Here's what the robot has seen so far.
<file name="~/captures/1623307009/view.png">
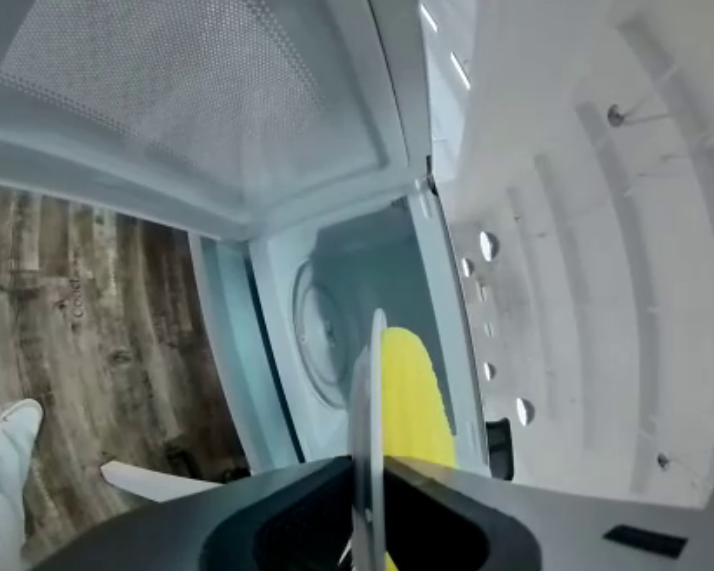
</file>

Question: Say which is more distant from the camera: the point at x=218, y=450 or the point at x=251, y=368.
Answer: My answer is the point at x=218, y=450.

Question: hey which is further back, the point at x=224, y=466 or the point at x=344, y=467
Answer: That would be the point at x=224, y=466.

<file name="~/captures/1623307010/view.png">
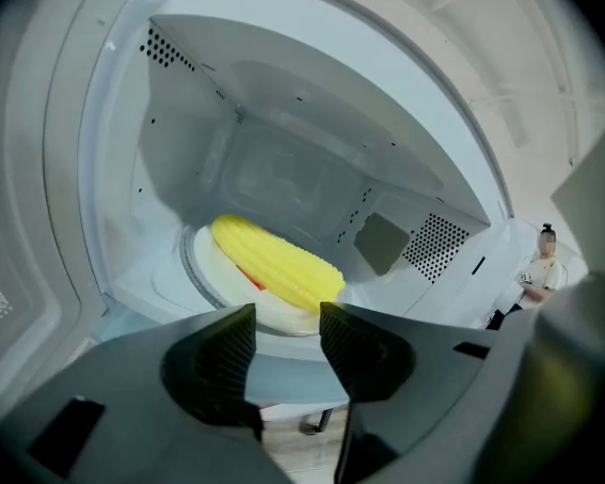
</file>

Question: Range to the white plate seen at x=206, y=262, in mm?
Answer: 131 millimetres from the camera.

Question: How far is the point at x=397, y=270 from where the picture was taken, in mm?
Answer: Depth: 191 millimetres.

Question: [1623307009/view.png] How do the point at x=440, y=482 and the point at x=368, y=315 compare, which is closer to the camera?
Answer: The point at x=440, y=482 is in front.

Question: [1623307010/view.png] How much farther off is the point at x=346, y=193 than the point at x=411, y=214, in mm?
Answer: The point at x=346, y=193 sits 93 millimetres further back.

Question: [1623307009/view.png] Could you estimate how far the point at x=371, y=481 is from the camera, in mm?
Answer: 82 millimetres from the camera.

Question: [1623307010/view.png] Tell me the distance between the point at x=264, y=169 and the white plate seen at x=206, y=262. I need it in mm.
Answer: approx 186 millimetres

